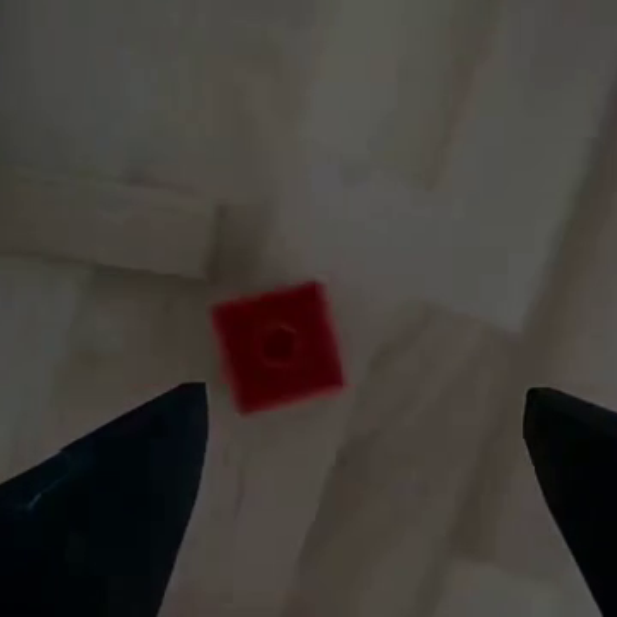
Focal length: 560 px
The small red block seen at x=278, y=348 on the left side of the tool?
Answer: Yes
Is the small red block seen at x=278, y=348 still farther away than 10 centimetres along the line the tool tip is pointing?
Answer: No
